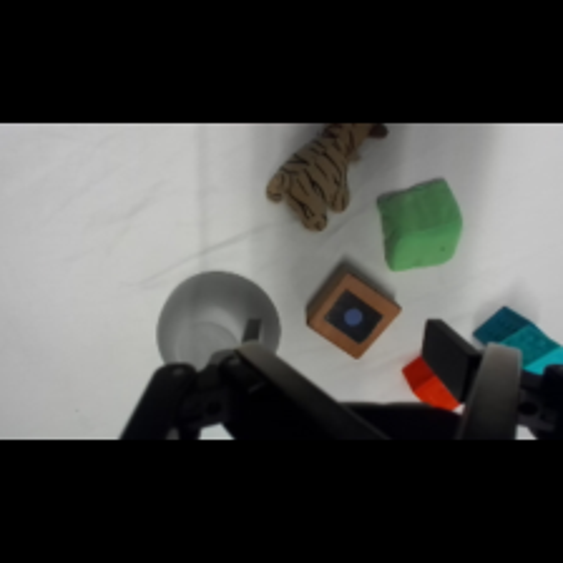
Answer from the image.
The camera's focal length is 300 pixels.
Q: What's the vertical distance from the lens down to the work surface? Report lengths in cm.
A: 40.8
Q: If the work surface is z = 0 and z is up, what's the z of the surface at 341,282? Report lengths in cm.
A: 3.7
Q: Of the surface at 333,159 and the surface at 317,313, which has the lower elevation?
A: surface at 317,313
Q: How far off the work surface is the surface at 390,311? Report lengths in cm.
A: 3.8
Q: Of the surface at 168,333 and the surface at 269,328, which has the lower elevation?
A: surface at 269,328
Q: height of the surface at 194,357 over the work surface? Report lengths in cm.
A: 7.0
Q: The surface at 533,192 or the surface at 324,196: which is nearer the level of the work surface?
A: surface at 533,192
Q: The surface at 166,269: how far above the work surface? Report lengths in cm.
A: 0.0
